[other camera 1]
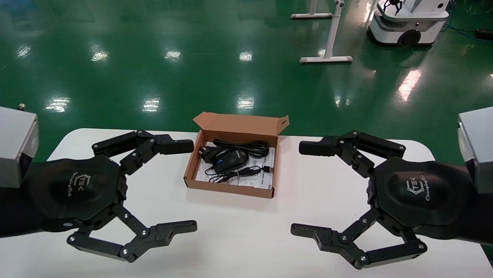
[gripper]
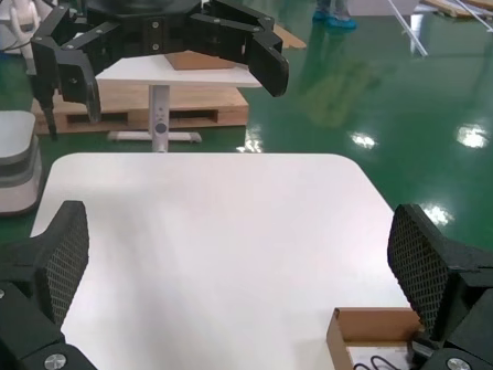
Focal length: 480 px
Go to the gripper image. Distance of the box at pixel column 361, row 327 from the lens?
0.564 m

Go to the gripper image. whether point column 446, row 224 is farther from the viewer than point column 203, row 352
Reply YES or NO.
YES

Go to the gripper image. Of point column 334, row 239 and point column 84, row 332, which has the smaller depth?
Point column 84, row 332

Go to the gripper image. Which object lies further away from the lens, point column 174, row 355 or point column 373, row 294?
Point column 373, row 294

